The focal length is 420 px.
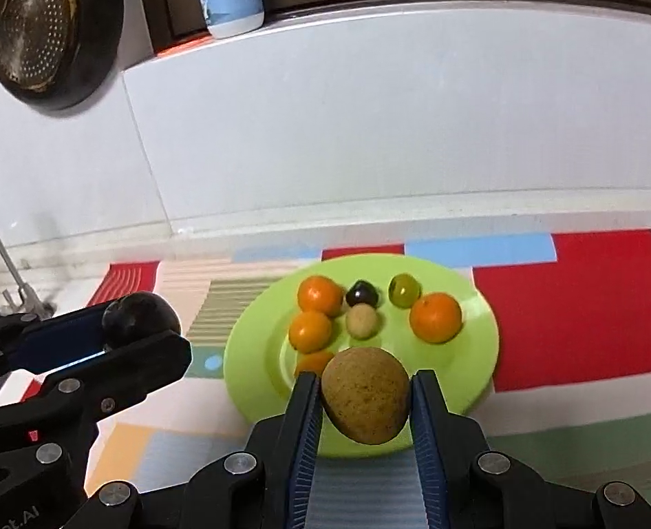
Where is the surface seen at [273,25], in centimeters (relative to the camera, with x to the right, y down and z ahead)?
(-5.6, -23.4, 36.7)

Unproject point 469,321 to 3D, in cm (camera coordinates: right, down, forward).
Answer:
(11.5, 4.6, 32.2)

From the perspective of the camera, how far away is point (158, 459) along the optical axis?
0.929 ft

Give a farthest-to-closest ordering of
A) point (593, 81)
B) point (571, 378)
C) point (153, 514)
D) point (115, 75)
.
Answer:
point (115, 75), point (593, 81), point (571, 378), point (153, 514)

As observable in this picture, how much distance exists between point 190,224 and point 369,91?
25.8cm

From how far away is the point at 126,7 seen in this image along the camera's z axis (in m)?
0.365

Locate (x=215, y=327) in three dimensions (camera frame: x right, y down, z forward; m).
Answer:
(-0.108, 0.061, 0.403)

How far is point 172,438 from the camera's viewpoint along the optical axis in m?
0.298

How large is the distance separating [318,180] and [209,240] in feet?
0.479

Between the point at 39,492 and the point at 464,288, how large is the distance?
340 millimetres

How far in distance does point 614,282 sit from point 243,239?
39.1 cm

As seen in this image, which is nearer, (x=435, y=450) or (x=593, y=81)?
(x=435, y=450)

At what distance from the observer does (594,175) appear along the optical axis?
0.370 m

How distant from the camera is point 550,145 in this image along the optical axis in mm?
364

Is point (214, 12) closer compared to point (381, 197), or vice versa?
point (214, 12)

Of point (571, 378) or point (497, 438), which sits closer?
point (497, 438)

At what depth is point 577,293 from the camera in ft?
1.113

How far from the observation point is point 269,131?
405 millimetres

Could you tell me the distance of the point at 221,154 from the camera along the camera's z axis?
1.400 feet

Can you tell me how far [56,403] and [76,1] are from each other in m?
0.395

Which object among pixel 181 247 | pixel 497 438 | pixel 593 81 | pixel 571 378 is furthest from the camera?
pixel 181 247

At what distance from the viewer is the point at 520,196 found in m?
0.400

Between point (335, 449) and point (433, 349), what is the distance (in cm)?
11.8
